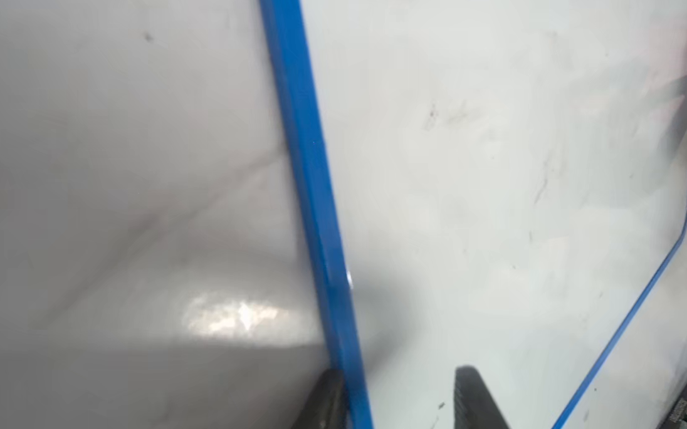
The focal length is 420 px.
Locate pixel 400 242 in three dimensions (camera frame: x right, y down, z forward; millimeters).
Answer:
(15, 6, 106)

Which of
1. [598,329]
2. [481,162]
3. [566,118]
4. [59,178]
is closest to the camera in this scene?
[59,178]

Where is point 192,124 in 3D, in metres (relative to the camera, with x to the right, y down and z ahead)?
(-0.024, -0.014, 0.070)

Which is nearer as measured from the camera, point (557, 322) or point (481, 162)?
point (481, 162)

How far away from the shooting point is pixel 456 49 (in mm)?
99

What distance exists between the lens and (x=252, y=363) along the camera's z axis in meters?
0.09

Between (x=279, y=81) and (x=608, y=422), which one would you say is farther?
(x=608, y=422)

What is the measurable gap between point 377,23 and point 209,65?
0.115 ft

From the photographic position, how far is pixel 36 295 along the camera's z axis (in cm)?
6.6

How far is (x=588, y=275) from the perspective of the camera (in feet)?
0.60

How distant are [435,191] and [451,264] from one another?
0.077 ft

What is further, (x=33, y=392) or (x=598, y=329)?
(x=598, y=329)

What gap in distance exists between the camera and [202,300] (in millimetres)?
81

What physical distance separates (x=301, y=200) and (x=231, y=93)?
24 mm

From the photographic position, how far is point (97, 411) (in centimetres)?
7.6

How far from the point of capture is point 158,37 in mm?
64

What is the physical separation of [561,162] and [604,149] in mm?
41

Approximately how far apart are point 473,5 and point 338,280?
7.1 cm

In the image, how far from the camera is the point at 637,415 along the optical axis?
0.30 metres

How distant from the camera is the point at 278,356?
9.3 cm

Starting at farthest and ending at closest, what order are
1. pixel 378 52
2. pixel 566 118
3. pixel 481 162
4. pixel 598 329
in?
pixel 598 329
pixel 566 118
pixel 481 162
pixel 378 52

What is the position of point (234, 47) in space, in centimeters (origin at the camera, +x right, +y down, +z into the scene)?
(-1.8, -2.6, 7.0)

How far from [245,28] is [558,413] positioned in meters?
0.21
